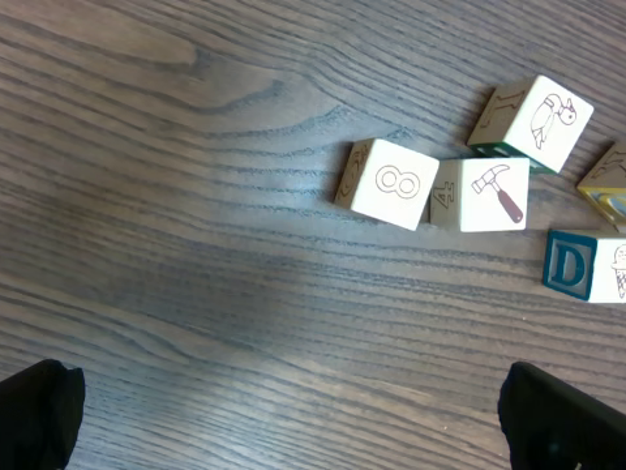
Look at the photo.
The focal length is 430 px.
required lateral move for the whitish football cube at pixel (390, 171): right
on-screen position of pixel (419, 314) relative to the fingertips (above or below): above
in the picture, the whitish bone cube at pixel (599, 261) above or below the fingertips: above
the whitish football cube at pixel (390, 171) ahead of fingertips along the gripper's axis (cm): 9.4
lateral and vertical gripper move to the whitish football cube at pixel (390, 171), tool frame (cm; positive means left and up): -4.8, 2.0
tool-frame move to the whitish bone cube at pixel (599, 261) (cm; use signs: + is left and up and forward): -14.6, -2.1, 9.3
